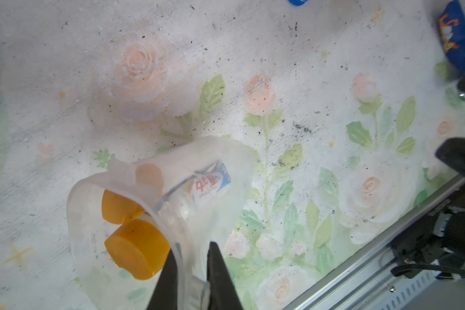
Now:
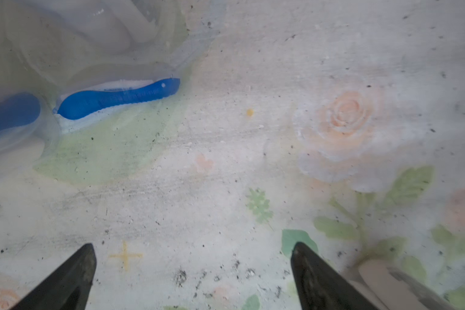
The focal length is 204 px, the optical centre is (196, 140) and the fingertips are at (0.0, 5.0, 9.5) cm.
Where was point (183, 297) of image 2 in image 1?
[87, 263]
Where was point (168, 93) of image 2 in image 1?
out of view
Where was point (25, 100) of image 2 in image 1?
out of view
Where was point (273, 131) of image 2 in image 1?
[89, 100]
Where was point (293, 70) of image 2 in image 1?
[80, 48]
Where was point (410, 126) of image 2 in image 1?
[189, 52]
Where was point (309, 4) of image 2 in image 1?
out of view
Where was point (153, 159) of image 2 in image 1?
[1, 165]
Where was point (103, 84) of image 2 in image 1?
out of view
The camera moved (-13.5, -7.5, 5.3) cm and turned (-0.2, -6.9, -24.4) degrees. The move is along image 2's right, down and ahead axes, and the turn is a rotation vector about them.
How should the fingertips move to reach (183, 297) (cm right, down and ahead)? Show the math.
Match in image 1: (87, 263)
Lens distortion: small
Without the rotation = (87, 263) rotated by (0.2, 6.9, 24.4) degrees = (79, 207)
Disparity in x = 79 − 183 = -104 px
Pixels from centre = 79 − 196 = -117 px
Depth = (focal length × move right − pixels from centre × move ahead) / disparity = (204 × (-13.5) − (-117) × 5.3) / (-104) = (-2754 − (-620.1)) / (-104) = -2133.9 / (-104) = 20.5 cm
Right of the camera ≈ -1.3 cm
Down from the camera ≈ 14.7 cm
From the fingertips = (right, down, depth) − fingertips = (-1.3, 14.7, 20.5) − (0.0, 5.0, 9.5) = (-1.3, 9.7, 11.0) cm
Between the fingers? no
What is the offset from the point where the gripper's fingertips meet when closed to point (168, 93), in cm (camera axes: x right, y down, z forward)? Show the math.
Match in image 1: out of view, so can't triangulate
Depth by eye ≈ 17.1 cm
Right of the camera ≈ -2.3 cm
Down from the camera ≈ -3.7 cm
From the fingertips = (right, down, depth) − fingertips = (-2.3, -3.7, 17.1) − (0.0, 5.0, 9.5) = (-2.3, -8.7, 7.6) cm
Between the fingers? no
